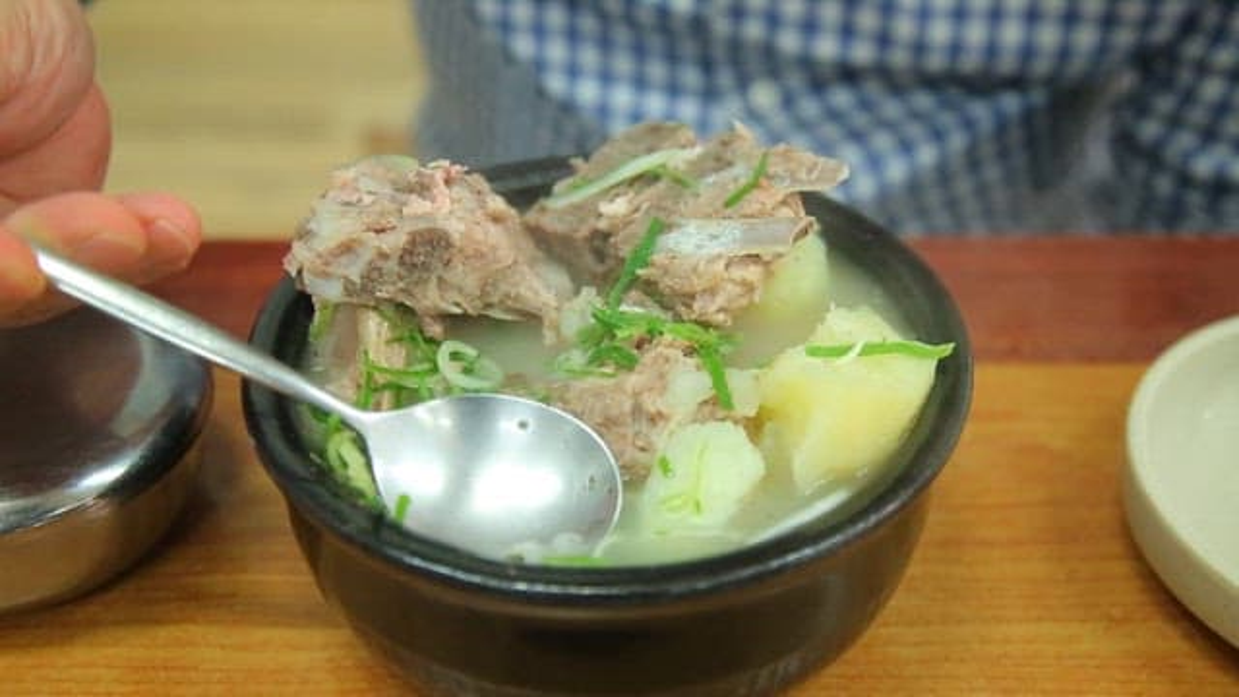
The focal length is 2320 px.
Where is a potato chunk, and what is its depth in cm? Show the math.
Pixel: (841, 401)
Edge pixels: (771, 461), (899, 337)
Apparent size = √((899 − 771)² + (461 − 337)²) = 178 px
Actual size ≈ 3.8 cm
Distance = focal length × actual size / apparent size = 2320 × 3.8 / 178 = 49.5 cm
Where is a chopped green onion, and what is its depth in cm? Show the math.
Pixel: (616, 177)
Edge pixels: (546, 206), (688, 148)
Apparent size = √((688 − 546)² + (206 − 148)²) = 153 px
Actual size ≈ 3.6 cm
Distance = focal length × actual size / apparent size = 2320 × 3.6 / 153 = 54.6 cm
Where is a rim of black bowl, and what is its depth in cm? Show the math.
Pixel: (666, 575)
Edge pixels: (277, 483), (968, 401)
Apparent size = √((968 − 277)² + (483 − 401)²) = 696 px
Actual size ≈ 14.3 cm
Distance = focal length × actual size / apparent size = 2320 × 14.3 / 696 = 47.7 cm
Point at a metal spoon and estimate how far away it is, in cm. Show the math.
Pixel: (424, 448)
Edge pixels: (35, 250), (610, 523)
Apparent size = √((610 − 35)² + (523 − 250)²) = 637 px
Actual size ≈ 13.6 cm
Distance = focal length × actual size / apparent size = 2320 × 13.6 / 637 = 49.5 cm
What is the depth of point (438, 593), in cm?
46.5
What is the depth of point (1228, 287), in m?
0.65
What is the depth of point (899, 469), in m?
0.48
